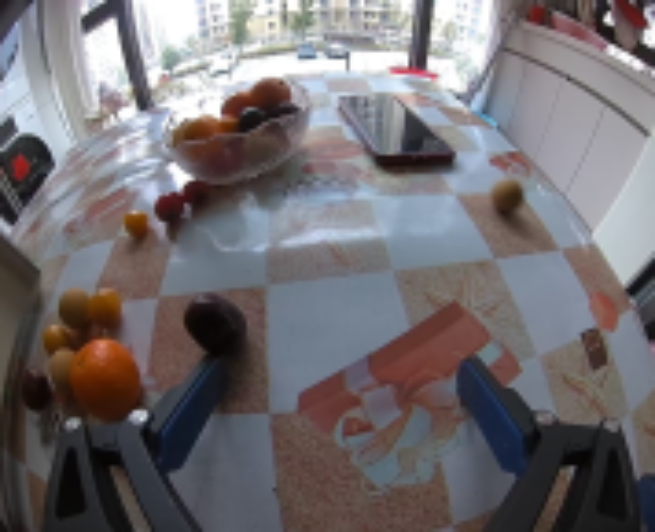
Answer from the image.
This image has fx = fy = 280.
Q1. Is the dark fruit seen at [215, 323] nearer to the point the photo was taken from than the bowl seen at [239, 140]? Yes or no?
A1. yes

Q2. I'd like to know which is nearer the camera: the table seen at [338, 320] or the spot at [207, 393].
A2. the spot at [207, 393]

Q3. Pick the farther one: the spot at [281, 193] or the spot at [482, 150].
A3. the spot at [482, 150]

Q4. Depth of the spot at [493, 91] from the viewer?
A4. 125.0 centimeters

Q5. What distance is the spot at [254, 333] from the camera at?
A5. 12.3 centimeters

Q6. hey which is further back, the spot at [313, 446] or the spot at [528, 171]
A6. the spot at [528, 171]

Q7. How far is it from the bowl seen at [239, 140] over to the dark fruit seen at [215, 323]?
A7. 11.8 centimeters

